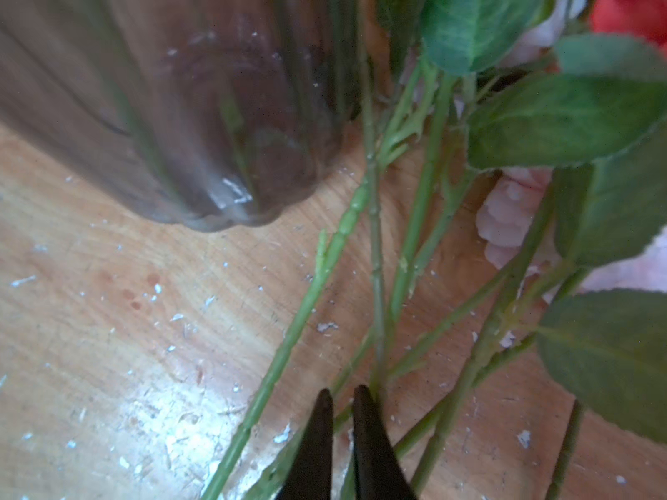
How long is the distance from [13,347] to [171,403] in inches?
2.57

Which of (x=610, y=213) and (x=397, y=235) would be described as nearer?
(x=610, y=213)

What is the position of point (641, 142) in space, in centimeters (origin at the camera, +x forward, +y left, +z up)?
(6.1, -7.1, 2.3)

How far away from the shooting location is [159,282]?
0.403 feet

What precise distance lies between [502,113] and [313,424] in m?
0.10

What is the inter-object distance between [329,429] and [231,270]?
7.5 cm

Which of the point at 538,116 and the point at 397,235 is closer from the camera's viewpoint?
the point at 538,116

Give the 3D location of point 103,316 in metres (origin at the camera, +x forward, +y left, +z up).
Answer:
(0.121, 0.095, -0.026)

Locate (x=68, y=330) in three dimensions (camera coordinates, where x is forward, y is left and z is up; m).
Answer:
(0.120, 0.108, -0.031)

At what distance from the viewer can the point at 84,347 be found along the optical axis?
119mm

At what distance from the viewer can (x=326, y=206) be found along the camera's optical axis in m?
0.13

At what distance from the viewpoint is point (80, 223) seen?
0.12 m

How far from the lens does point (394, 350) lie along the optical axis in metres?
0.13

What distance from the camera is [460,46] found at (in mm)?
91

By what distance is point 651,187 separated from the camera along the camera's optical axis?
6.2cm

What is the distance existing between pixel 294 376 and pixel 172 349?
0.170ft

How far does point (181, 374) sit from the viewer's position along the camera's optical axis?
12.1 cm

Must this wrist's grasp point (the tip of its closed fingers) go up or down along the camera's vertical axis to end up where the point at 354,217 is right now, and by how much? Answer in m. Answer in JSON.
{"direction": "up", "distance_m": 0.062}

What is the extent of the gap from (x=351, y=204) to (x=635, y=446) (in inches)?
6.79

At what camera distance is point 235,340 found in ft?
0.40

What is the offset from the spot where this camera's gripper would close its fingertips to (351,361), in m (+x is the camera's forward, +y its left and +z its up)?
(0.028, -0.005, 0.002)

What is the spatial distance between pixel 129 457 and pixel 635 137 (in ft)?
0.62

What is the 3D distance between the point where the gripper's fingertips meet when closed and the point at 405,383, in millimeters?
43

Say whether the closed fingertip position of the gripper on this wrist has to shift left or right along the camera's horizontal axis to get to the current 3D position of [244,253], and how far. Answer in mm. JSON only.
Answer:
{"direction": "left", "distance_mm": 42}
